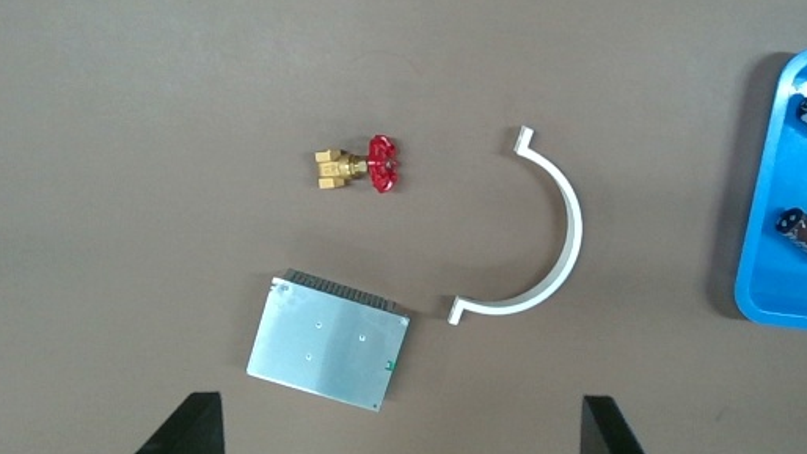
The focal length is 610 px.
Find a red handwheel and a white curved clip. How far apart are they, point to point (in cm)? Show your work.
Red handwheel: at (383, 161), depth ≈ 53.6 cm
White curved clip: at (540, 292), depth ≈ 57.7 cm
Gap in the image plane ≈ 19.0 cm
Depth gap = 57.7 − 53.6 = 4.1 cm
Straight-line distance = √(gap in the image plane² + depth gap²) = √(19.0² + 4.1²) = 19.4 cm
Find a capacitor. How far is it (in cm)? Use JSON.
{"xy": [796, 223], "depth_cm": 57.3}
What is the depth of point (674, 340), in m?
0.615
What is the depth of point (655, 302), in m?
0.609
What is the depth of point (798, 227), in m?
0.572
